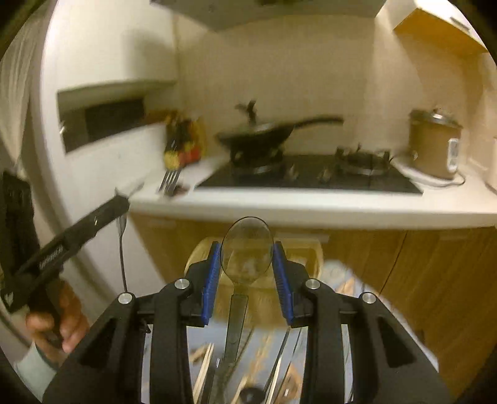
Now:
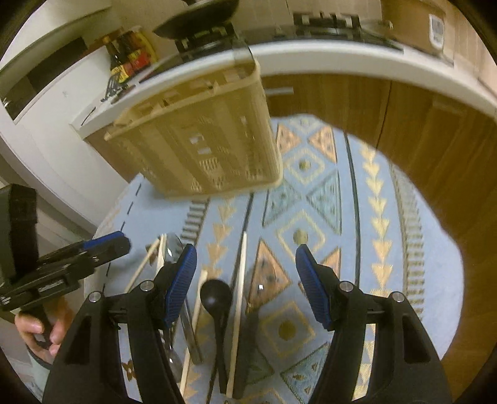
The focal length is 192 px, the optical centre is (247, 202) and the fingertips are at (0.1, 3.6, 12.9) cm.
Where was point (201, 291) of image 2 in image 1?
[240, 393]
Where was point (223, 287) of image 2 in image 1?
[258, 392]
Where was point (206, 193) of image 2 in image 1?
[253, 323]
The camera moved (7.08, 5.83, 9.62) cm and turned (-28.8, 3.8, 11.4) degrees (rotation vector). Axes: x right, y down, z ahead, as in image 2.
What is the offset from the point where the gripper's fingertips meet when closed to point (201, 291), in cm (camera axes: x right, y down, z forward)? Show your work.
Same point in image 1: (240, 393)
Lens distortion: too large to triangulate
Depth ≈ 18.2 cm
Right of the camera ≈ -4.9 cm
Down from the camera ≈ 9.3 cm
Offset = (right, down, depth) − fingertips = (-4.9, 9.3, 18.2) − (0.1, 3.6, 12.9) = (-5.0, 5.7, 5.3) cm
Is that point where the fingertips would close? no
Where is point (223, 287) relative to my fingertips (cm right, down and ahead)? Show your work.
Same point in image 1: (258, 392)
Lens distortion: too large to triangulate
Depth ≈ 17.9 cm
Right of the camera ≈ -2.5 cm
Down from the camera ≈ 8.7 cm
Offset = (right, down, depth) − fingertips = (-2.5, 8.7, 17.9) − (0.1, 3.6, 12.9) = (-2.6, 5.1, 5.0) cm
Is that point where the fingertips would close? no
